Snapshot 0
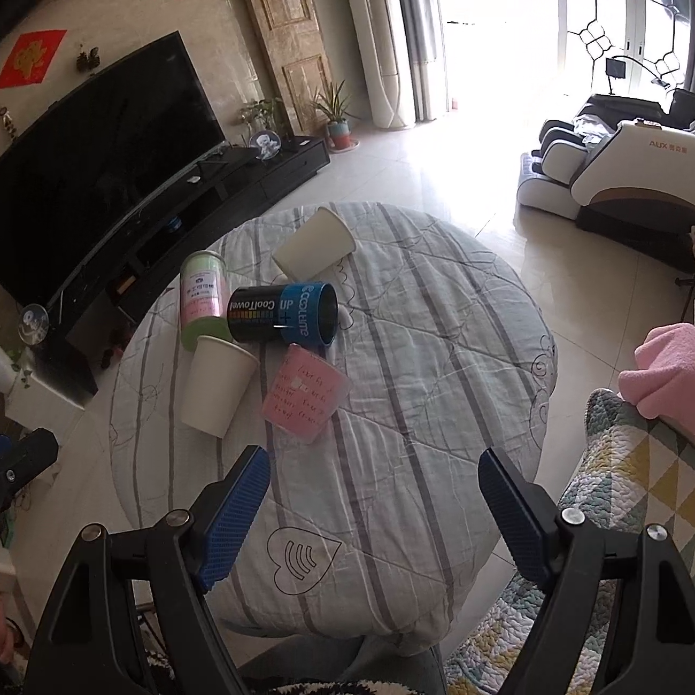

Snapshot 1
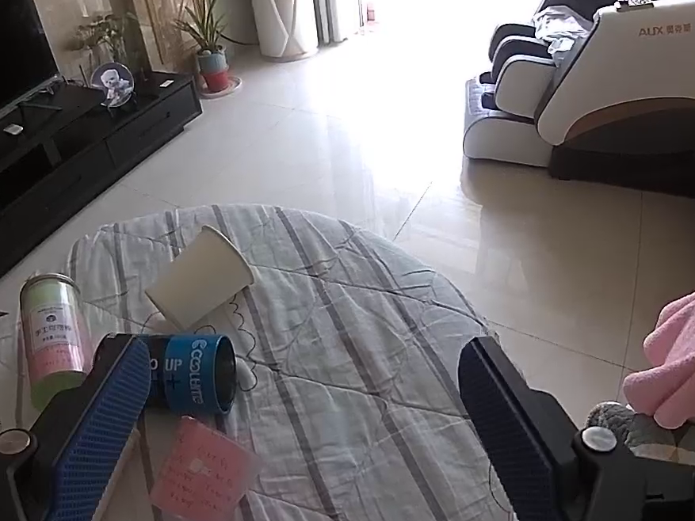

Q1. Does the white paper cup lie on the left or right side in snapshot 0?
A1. left

